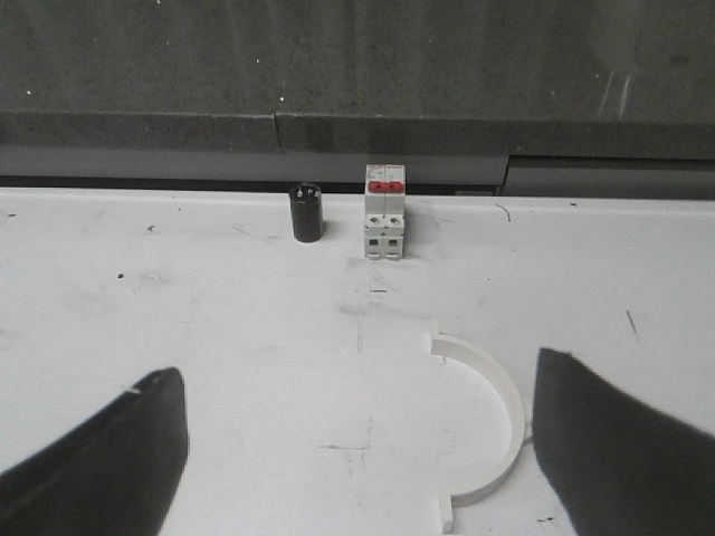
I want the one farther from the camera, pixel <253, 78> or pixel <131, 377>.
Pixel <253, 78>
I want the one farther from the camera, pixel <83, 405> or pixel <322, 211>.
Pixel <322, 211>
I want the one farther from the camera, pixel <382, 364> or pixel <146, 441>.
Pixel <382, 364>
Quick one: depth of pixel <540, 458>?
About 118 millimetres
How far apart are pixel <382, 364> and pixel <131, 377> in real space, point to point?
About 193 millimetres
